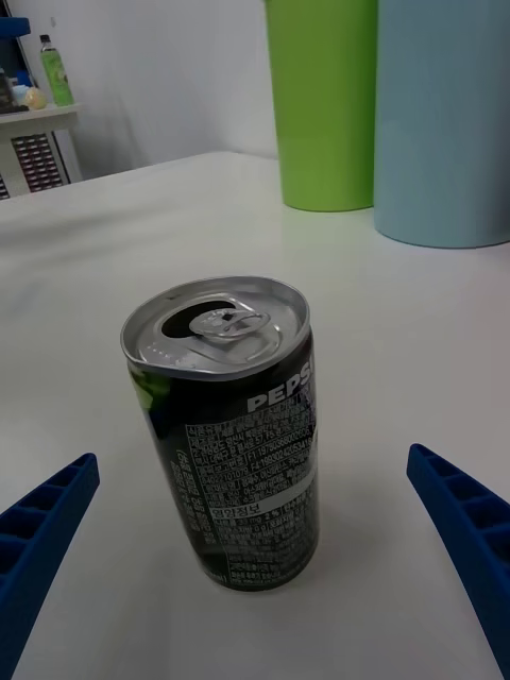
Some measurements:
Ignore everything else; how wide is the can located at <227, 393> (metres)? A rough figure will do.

0.05m

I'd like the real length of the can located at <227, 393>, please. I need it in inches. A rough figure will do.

4in

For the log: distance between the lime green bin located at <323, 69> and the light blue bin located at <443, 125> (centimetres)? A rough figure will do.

16cm

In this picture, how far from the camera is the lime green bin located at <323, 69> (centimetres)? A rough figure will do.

43cm

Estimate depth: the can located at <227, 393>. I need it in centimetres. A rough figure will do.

10cm

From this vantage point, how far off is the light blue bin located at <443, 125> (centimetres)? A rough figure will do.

33cm

